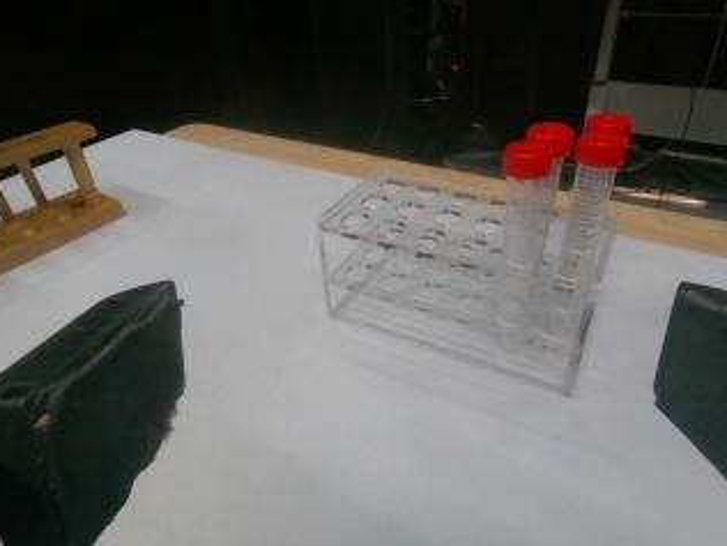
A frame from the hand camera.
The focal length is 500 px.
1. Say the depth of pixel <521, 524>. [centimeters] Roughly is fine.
21cm
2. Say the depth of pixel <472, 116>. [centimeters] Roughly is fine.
219cm
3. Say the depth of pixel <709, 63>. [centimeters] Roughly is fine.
155cm
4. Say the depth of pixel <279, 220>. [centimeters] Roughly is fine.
45cm
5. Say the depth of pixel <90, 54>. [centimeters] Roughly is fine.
126cm
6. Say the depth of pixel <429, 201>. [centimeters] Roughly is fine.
31cm
